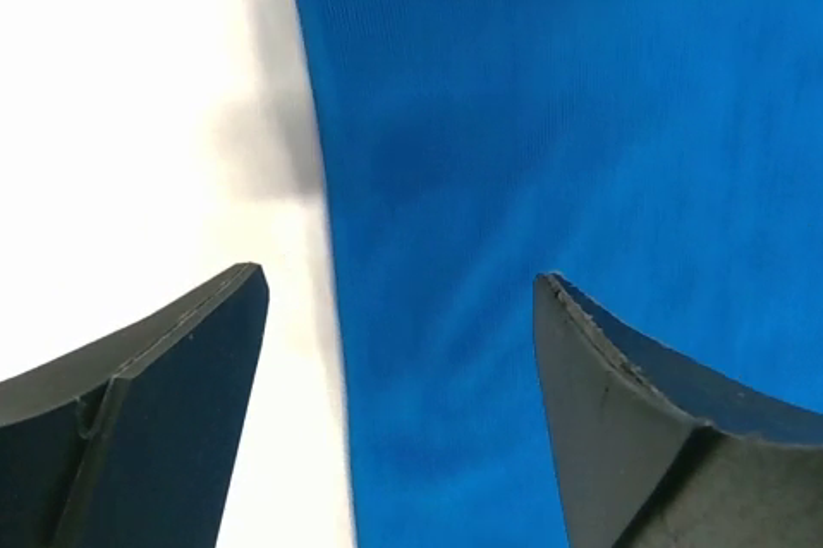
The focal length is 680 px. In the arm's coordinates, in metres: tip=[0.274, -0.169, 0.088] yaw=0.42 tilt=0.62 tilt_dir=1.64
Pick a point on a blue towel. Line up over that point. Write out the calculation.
Blue towel: pixel (715, 129)
Going straight down, the gripper lands at: (354, 196)
Error right in the picture ≈ 0.124 m
Error up in the picture ≈ 0.017 m
Picture right, in the arm's axes = (cos(yaw), sin(yaw)) = (cos(0.42), sin(0.42)) = (0.913, 0.408)
Picture up, in the arm's axes = (-sin(yaw), cos(yaw)) = (-0.408, 0.913)
Move = error right · picture right + error up · picture up = 0.124 · (0.913, 0.408) + 0.017 · (-0.408, 0.913) = (0.106, 0.066) m
Goal = tip + move = (0.274, -0.169) + (0.106, 0.066) = (0.380, -0.103) m
Distance to move = √(0.106² + 0.066²) = 0.125 m
Lined up before moving (within 0.02 m)? 0.125 ≥ 0.02, so no
